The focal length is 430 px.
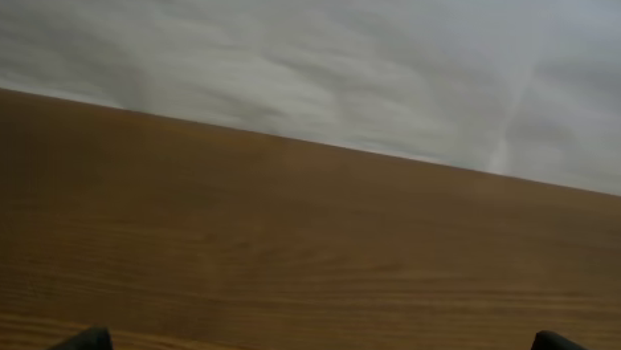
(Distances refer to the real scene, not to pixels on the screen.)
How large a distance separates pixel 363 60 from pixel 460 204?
0.763 feet

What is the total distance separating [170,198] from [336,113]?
28.1 centimetres

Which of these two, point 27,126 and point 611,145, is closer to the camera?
point 27,126

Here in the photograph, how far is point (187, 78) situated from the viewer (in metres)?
0.613

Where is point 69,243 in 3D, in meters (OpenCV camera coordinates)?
(-0.208, 0.059, 0.368)

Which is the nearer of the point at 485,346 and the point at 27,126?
the point at 485,346

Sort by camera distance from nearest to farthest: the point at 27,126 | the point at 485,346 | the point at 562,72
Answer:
the point at 485,346 < the point at 27,126 < the point at 562,72

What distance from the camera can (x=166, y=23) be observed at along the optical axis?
0.577 metres

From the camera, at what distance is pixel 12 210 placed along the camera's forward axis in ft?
1.296

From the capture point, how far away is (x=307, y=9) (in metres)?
0.564

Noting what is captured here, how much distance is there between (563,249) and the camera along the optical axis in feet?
1.611

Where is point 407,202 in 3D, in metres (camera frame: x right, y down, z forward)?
(0.121, 0.034, 0.533)

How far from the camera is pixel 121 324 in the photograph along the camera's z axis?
0.992 ft

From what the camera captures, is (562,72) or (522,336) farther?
(562,72)

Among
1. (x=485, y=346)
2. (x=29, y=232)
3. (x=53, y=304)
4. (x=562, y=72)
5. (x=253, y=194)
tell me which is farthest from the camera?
(x=562, y=72)

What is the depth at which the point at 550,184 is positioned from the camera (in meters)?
0.655

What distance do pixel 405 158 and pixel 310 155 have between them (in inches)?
5.98

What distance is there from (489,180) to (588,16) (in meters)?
0.243

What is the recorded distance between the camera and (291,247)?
0.413 meters

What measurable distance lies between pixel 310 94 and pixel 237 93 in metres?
0.104

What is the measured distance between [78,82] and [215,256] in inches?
15.62

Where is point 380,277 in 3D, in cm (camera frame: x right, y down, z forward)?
(6.6, 9.6, 39.5)

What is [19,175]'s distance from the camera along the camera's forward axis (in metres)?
0.446
